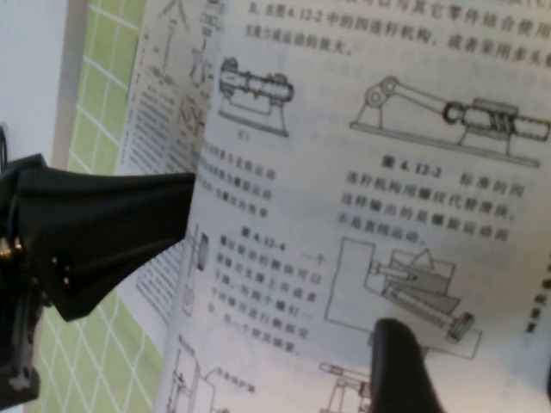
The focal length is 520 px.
viewer distance to the page at (x=361, y=173) ... 13.8 centimetres.
the spot at (x=461, y=322) depth value ... 13.4 centimetres.
the spot at (x=453, y=370) distance from viewpoint ... 13.6 centimetres.
the spot at (x=547, y=367)-to-spot at (x=61, y=181) depth gap ... 8.7 centimetres.
the spot at (x=445, y=177) distance from lens ... 13.0 centimetres.
measured depth of the spot at (x=340, y=294) ... 14.5 centimetres.
